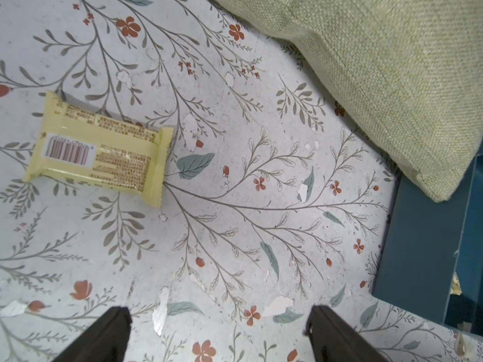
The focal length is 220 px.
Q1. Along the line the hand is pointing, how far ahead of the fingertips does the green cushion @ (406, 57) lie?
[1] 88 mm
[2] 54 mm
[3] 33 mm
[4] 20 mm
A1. [1]

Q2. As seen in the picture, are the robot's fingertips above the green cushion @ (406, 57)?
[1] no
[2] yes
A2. [1]

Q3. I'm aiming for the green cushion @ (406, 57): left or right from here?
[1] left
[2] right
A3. [2]

